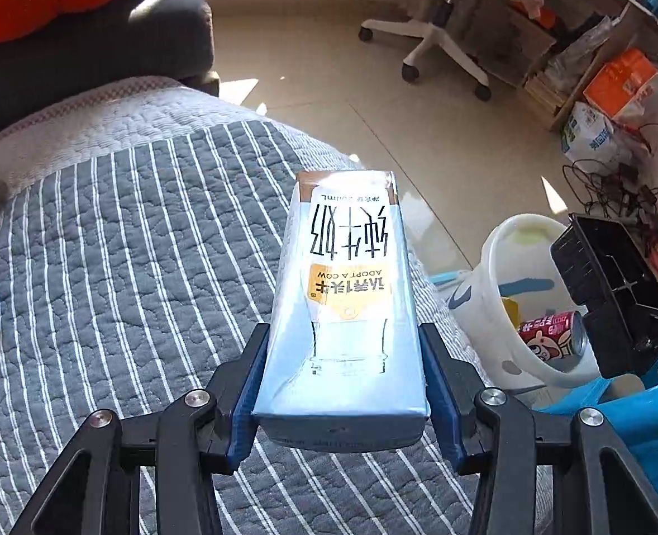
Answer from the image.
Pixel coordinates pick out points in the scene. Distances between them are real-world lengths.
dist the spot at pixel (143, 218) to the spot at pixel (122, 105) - 180 mm
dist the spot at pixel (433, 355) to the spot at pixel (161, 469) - 77 mm
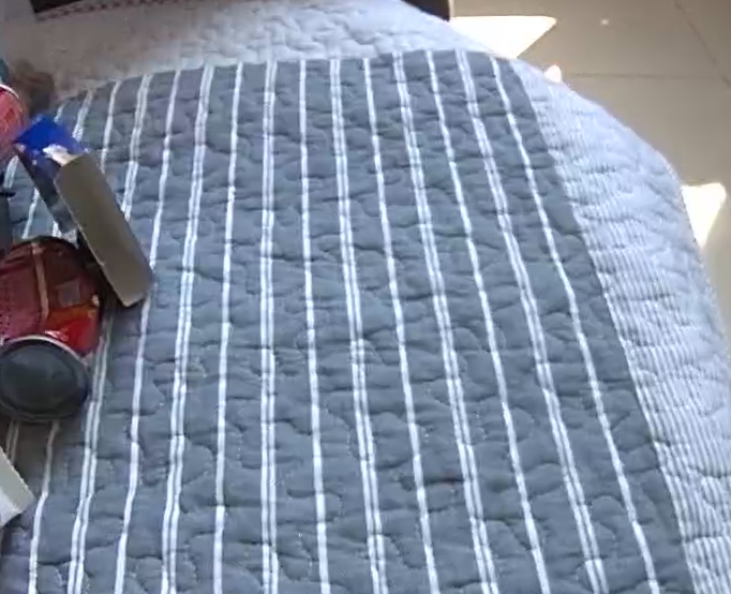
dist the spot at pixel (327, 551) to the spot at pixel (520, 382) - 116 mm
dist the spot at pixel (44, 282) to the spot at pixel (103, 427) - 80 mm
